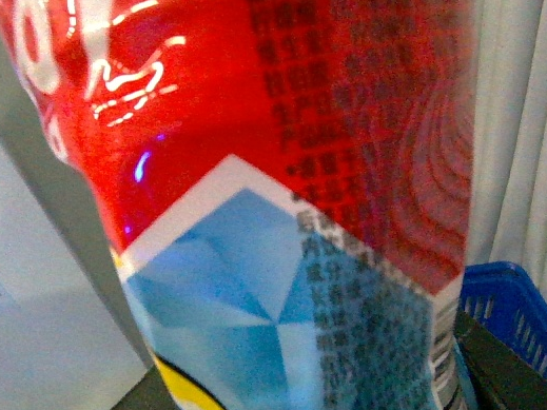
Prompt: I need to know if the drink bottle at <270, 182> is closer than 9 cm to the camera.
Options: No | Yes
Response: Yes

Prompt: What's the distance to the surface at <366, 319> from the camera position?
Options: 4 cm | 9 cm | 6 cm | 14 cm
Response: 6 cm

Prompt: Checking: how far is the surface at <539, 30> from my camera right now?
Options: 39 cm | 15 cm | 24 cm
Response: 39 cm

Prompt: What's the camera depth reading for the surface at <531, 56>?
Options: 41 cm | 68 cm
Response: 41 cm

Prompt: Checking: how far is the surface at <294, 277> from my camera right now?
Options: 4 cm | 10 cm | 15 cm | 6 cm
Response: 6 cm

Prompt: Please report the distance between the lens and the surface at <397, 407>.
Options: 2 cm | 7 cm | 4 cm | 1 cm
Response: 7 cm

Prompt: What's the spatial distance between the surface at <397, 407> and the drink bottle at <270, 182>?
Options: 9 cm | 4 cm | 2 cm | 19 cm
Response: 4 cm

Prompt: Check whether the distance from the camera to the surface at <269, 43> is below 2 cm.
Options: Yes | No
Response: No

